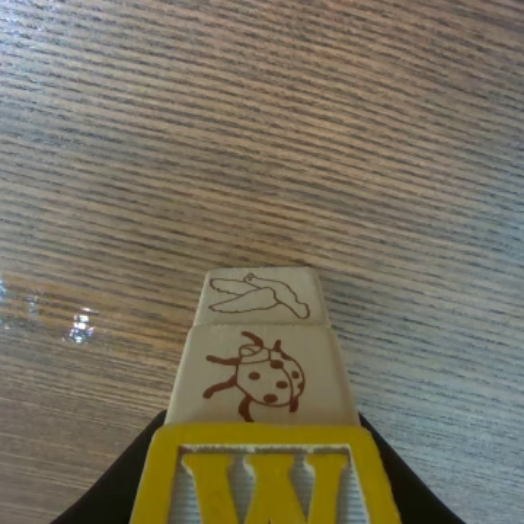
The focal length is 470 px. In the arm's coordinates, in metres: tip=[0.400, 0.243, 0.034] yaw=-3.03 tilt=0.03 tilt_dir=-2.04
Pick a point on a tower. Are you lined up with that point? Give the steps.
Tower: at (259, 380)
Going straight down, the gripper lands at: (259, 324)
Gap right in the image ≈ -0.001 m
Gap up in the image ≈ 0.021 m (measured in the arm's xy plane; from this camera angle, the point appears below the landing spot)
Image right, in the arm's axes = (cos(yaw), sin(yaw)) = (cos(-3.03), sin(-3.03)) = (-0.994, -0.111)
Image up, in the arm's axes = (-sin(yaw), cos(yaw)) = (0.111, -0.994)
Move = gap right × image right + gap up × image up = -0.001 × (-0.994, -0.111) + 0.021 × (0.111, -0.994) = (0.003, -0.021) m
Target = tip + move = (0.400, 0.243) + (0.003, -0.021) = (0.403, 0.222) m
Length of the move = √(0.003² + (-0.021)²) = 0.021 m
Lined up (within 0.02 m)? 0.021 ≥ 0.02, so no
